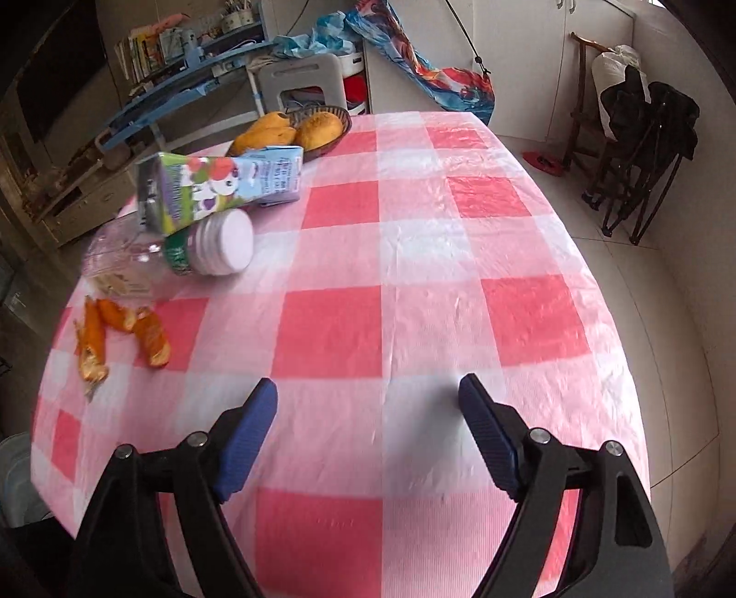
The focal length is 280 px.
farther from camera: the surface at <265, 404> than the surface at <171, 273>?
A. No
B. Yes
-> A.
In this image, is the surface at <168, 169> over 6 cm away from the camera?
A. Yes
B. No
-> A.
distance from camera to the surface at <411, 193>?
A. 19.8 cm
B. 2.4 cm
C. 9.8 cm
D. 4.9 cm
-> A.
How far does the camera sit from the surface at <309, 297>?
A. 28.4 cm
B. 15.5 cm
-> B.
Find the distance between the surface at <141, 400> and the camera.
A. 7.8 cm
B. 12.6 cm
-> B.
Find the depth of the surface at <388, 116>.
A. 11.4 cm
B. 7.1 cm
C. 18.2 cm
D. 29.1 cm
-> D.
